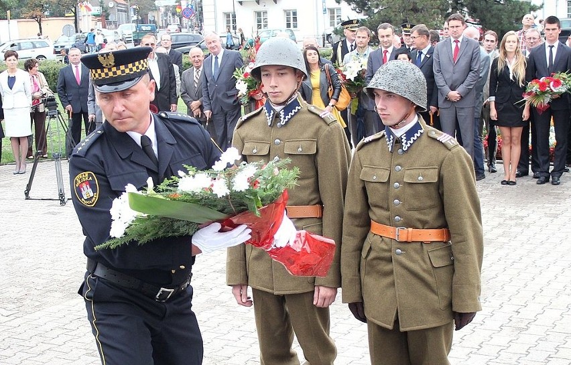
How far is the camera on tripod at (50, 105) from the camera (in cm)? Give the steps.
Edges: (49, 96), (54, 116)
Real size: about 32.2 cm
Size in the image = sqrt((54 - 49)^2 + (116 - 96)^2) = 21 px
Focal length: about 750 px
Depth = focal length * real size / size in the image = 750 * 32.2 / 21 = 1150.0 cm
